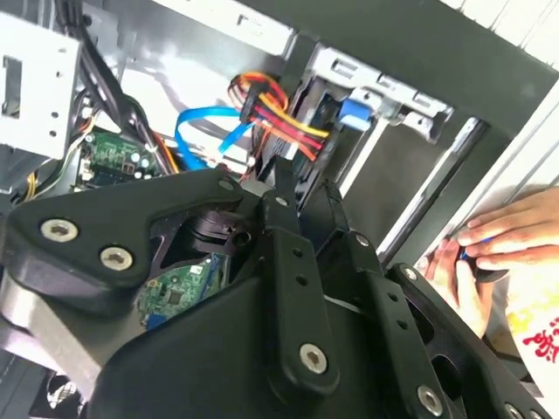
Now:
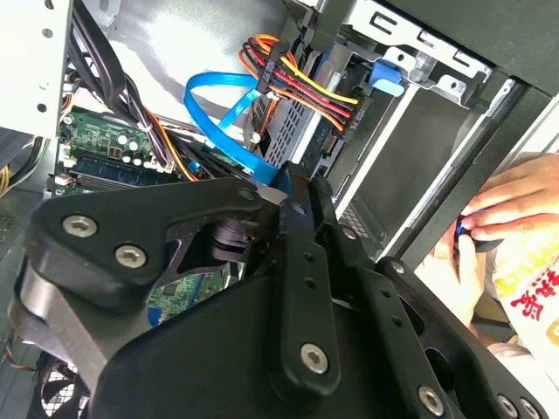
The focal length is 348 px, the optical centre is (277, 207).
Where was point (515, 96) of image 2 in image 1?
[478, 134]
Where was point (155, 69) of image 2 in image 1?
[168, 95]
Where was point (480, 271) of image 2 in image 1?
[485, 301]
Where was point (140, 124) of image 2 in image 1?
[147, 145]
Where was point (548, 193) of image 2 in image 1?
[555, 224]
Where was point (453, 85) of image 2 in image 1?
[420, 121]
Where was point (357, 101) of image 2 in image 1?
[327, 134]
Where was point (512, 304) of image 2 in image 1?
[524, 342]
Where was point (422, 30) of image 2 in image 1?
[380, 76]
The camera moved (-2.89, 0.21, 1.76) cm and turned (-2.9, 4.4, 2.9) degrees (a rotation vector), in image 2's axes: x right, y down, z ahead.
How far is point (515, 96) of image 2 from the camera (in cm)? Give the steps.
Match in image 1: (478, 134)
Lens distortion: small
Without the rotation = (478, 134) rotated by (2.9, -4.4, -2.9) degrees = (442, 109)
Disparity in x = 442 - 515 = -73 px
Pixels from centre = 442 - 277 = 165 px
Depth = (focal length * move right - pixels from centre * move ahead) / disparity = (348 * (-2.89) - 165 * 1.76) / (-73) = (-1005.72 - 290.4) / (-73) = -1296.12 / (-73) = 17.8 cm
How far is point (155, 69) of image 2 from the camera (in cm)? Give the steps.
Match in image 1: (168, 95)
Lens distortion: small
Without the rotation = (168, 95) rotated by (2.9, -4.4, -2.9) degrees = (129, 78)
Disparity in x = 129 - 155 = -26 px
Pixels from centre = 129 - 277 = -148 px
Depth = (focal length * move right - pixels from centre * move ahead) / disparity = (348 * (-2.89) - (-148) * 1.76) / (-26) = (-1005.72 - (-260.48)) / (-26) = -745.24 / (-26) = 28.7 cm
